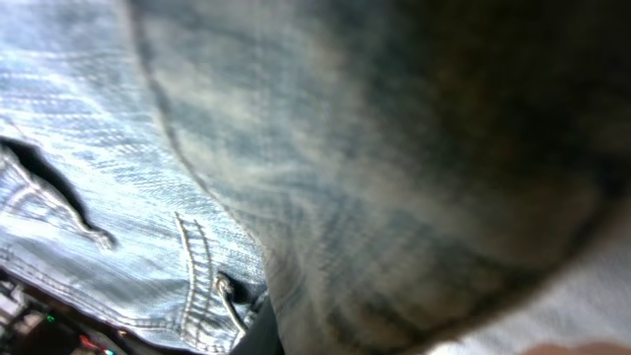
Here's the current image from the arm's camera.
Operator: Tell me the distance from the viewpoint to the point at 24,318.
Robot: I'd estimate 41.4 cm.
Operator: 21 cm: is the point at 90,338 farther than that from the camera?
Robot: yes
Operator: how far apart the point at 90,338 and the point at 24,318
Robot: I get 8.6 cm.
